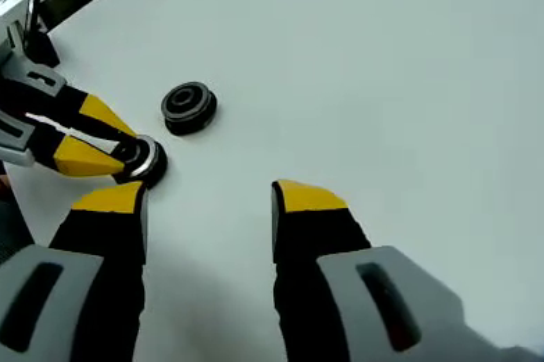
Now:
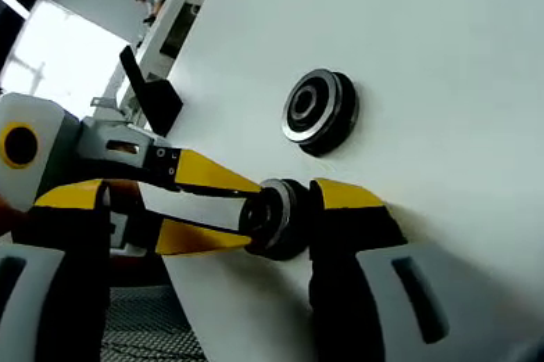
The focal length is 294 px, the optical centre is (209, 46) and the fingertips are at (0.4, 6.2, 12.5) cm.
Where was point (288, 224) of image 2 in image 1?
[149, 167]
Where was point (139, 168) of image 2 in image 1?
[52, 96]
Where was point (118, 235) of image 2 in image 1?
[24, 139]
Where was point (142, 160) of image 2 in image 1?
[56, 92]
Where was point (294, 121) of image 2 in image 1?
[171, 104]
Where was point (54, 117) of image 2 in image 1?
[3, 31]
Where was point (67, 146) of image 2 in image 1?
out of view
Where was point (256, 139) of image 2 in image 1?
[129, 104]
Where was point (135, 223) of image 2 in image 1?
[39, 134]
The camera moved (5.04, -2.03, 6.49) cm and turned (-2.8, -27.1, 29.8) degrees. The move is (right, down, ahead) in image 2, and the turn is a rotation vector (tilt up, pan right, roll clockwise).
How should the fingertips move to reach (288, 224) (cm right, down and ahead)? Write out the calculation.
In image 1: (149, 167)
Lens distortion: too large to triangulate
Depth by eye ≈ 10.9 cm
Right of the camera ≈ 3.5 cm
Down from the camera ≈ 7.8 cm
Offset = (right, down, depth) - fingertips = (3.5, 7.8, 10.9) - (0.4, 6.2, 12.5) = (3.1, 1.6, -1.6) cm
Between the fingers? maybe
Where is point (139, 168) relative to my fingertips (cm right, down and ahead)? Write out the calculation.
In image 1: (52, 96)
Lens distortion: too large to triangulate
Depth by eye ≈ 15.2 cm
Right of the camera ≈ -4.0 cm
Down from the camera ≈ 6.8 cm
Offset = (right, down, depth) - fingertips = (-4.0, 6.8, 15.2) - (0.4, 6.2, 12.5) = (-4.4, 0.6, 2.7) cm
Between the fingers? no
